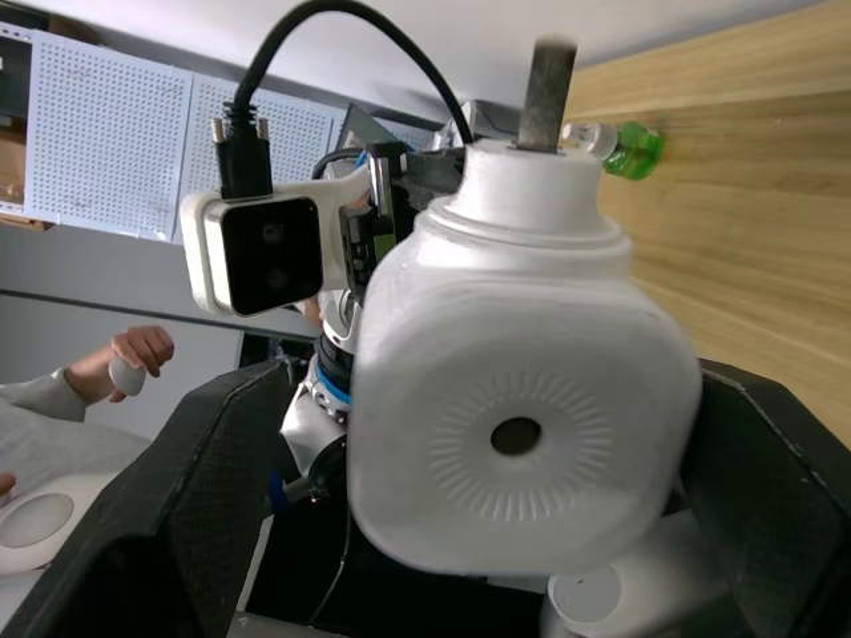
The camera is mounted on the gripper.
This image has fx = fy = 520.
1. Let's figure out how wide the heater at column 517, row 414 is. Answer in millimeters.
56 millimeters.
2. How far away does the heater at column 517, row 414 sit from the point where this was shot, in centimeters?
8.1 centimeters.
